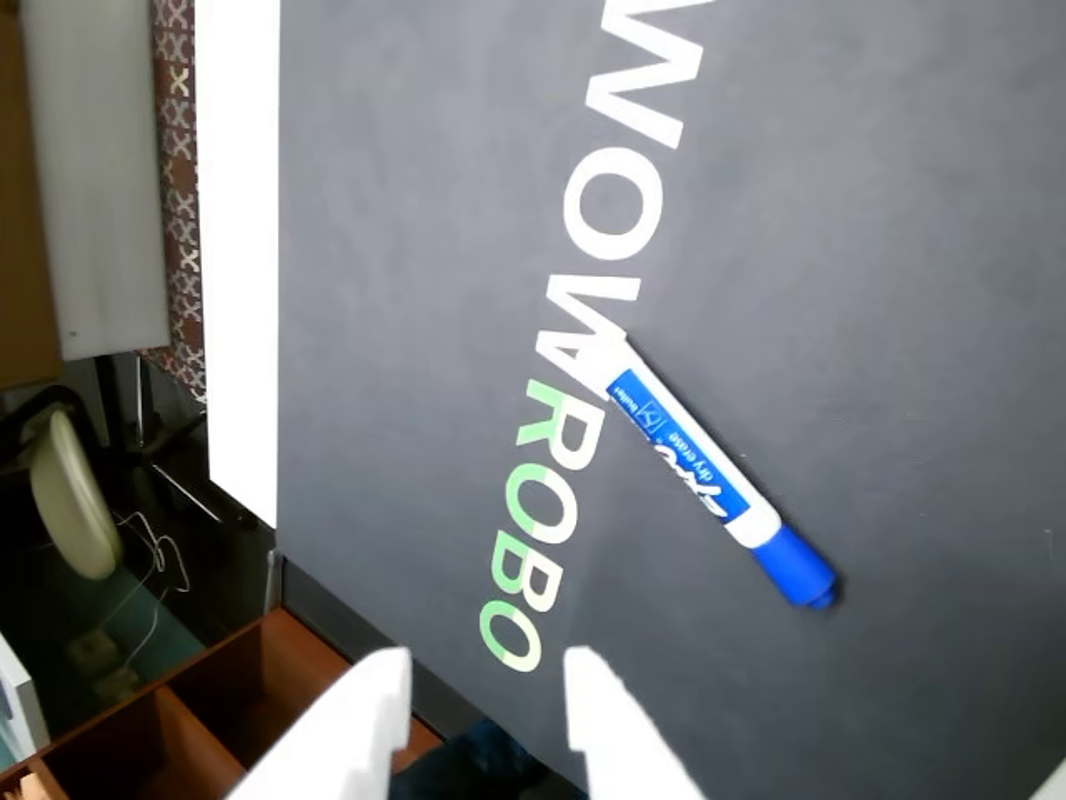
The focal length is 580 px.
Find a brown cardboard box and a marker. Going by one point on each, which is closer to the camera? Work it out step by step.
Brown cardboard box: pixel (27, 317), depth ≈ 60.7 cm
Marker: pixel (617, 374), depth ≈ 21.8 cm
Comparison: 21.8 < 60.7
Closer to the camera: marker
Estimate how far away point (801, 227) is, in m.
0.183
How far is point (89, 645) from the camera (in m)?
2.163
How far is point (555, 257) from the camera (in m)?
0.235
